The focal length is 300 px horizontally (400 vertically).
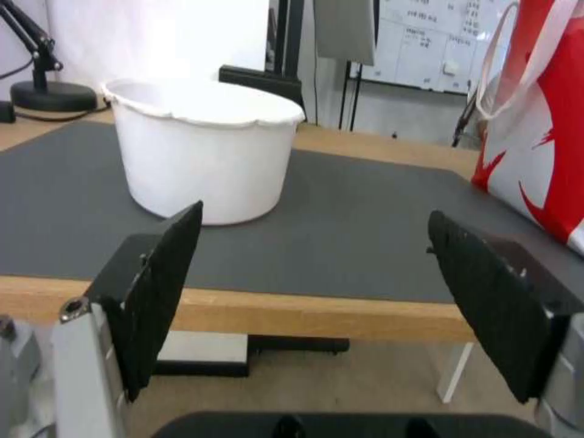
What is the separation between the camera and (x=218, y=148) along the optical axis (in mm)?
287

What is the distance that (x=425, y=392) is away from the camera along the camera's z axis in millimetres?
1226

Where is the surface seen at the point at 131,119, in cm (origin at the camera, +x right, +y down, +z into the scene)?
(-15.6, -7.3, 28.5)

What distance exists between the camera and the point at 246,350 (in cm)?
114.9

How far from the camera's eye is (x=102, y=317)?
75mm

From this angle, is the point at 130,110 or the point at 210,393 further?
the point at 210,393

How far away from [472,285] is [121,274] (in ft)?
0.36

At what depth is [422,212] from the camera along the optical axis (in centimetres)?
44.9

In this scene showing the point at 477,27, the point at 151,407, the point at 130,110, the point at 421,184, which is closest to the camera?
the point at 130,110

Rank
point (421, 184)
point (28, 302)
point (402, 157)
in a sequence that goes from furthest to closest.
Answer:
1. point (402, 157)
2. point (421, 184)
3. point (28, 302)

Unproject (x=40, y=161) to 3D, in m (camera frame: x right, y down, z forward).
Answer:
(-0.333, -0.058, 0.388)

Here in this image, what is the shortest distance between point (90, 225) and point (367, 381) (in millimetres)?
1174

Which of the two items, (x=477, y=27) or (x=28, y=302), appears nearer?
(x=28, y=302)

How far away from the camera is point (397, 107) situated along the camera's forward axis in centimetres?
311.4

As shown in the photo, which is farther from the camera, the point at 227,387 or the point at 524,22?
the point at 227,387

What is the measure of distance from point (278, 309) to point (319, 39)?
2.05 m

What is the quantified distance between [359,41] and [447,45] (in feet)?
5.26

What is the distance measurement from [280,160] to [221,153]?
0.248 ft

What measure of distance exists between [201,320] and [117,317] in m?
0.19

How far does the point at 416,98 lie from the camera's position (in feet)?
10.19

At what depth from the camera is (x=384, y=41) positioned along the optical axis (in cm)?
277.2

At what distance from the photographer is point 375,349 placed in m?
1.37

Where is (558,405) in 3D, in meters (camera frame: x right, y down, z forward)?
(0.065, 0.034, 0.072)
